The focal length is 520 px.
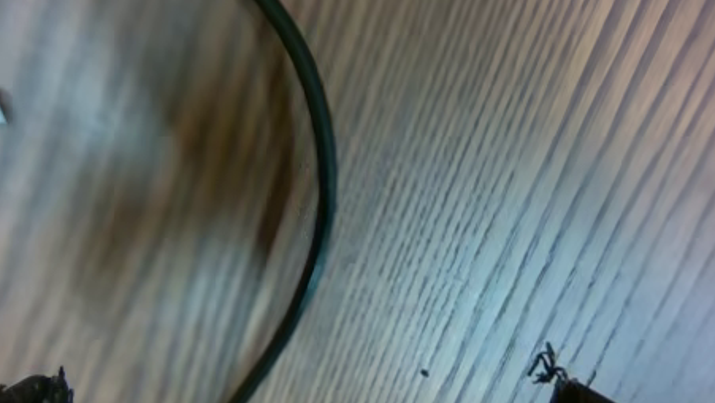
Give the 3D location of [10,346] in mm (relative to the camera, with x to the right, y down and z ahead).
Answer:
(-98, 41, 135)

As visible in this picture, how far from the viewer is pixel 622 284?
175mm

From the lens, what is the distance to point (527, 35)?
145 mm

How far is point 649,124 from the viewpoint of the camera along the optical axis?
0.161 meters

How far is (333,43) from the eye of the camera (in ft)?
0.440

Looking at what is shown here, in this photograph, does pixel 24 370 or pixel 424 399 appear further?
pixel 424 399

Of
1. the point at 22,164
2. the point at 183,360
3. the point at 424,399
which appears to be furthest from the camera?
the point at 424,399

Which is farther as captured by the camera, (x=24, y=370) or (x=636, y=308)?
(x=636, y=308)

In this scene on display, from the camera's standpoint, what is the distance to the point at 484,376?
0.173 meters

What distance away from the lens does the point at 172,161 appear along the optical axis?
13.2 cm

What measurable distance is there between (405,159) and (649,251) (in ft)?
0.294

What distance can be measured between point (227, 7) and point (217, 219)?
0.180ft

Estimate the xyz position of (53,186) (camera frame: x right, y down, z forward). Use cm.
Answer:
(-7.9, -0.4, 12.7)

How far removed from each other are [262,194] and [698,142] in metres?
0.134

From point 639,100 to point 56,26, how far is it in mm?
160

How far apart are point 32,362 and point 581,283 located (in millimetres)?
169

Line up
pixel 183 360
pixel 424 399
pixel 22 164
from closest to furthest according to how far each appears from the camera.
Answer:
pixel 22 164
pixel 183 360
pixel 424 399

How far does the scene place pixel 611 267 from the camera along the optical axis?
6.77 inches

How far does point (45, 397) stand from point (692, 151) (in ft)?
0.602

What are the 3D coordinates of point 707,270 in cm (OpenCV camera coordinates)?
(11.7, 2.3, 18.1)

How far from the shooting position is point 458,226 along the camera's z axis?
0.156 meters

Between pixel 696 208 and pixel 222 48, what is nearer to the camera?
pixel 222 48

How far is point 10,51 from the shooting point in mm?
117
